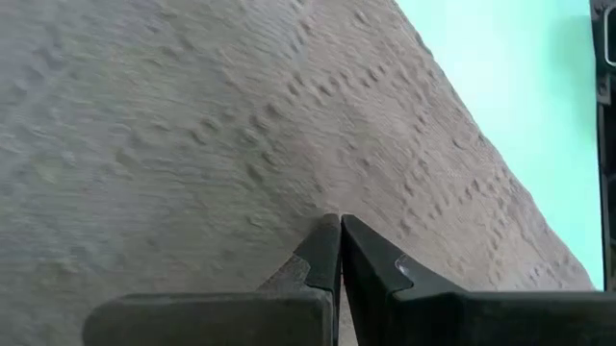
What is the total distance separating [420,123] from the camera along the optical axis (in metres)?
0.135

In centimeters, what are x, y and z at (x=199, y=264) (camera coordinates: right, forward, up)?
(-3.4, 9.4, -2.7)

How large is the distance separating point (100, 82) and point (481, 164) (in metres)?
0.159

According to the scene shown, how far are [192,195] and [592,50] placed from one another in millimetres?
291

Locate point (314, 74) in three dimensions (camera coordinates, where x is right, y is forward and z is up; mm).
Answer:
(1, 116, 38)

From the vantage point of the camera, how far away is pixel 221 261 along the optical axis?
0.319 feet

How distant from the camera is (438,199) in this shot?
137 mm

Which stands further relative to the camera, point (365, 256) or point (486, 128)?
point (486, 128)

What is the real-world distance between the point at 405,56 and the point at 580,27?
182mm

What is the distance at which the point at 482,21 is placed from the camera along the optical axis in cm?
16.9

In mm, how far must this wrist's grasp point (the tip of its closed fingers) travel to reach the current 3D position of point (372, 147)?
35

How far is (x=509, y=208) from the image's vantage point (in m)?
0.161

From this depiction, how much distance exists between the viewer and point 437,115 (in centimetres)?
14.0

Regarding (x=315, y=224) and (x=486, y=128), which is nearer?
(x=315, y=224)

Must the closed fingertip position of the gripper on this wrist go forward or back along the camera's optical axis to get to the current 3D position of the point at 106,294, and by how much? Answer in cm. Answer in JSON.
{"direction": "back", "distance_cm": 2.7}

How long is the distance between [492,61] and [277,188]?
145 millimetres

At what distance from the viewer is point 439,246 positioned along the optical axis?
0.446 ft

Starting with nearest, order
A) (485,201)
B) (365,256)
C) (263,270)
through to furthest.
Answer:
(365,256) < (263,270) < (485,201)

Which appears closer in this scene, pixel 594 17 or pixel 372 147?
pixel 372 147

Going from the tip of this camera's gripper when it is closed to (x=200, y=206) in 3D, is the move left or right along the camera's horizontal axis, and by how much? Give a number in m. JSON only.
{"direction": "left", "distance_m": 0.044}

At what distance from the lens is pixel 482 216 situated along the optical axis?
0.149m

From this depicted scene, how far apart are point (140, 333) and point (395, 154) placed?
0.108 m

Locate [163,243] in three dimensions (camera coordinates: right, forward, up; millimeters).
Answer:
(-43, 90, -20)

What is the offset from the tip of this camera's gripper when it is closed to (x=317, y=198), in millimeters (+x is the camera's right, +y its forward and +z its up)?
(-8, 2, 11)

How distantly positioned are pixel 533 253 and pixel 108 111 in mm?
204

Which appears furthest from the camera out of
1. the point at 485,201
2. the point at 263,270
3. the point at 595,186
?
the point at 595,186

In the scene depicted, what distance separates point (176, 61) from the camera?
0.316 ft
